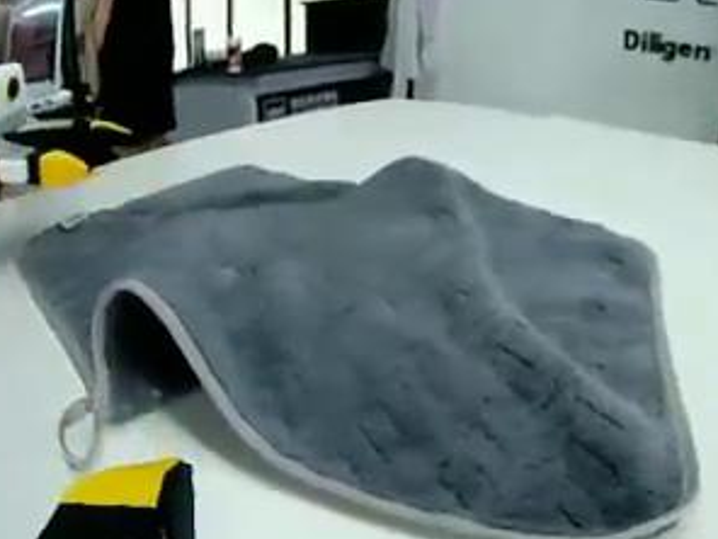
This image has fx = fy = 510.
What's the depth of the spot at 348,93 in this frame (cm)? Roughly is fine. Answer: 274 cm
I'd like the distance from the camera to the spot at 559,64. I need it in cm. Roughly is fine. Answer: 240 cm
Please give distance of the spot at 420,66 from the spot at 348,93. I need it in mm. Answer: 428 mm
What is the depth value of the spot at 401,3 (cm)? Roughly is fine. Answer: 244 cm
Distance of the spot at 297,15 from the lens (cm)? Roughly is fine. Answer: 445 cm
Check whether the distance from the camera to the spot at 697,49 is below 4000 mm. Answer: Yes
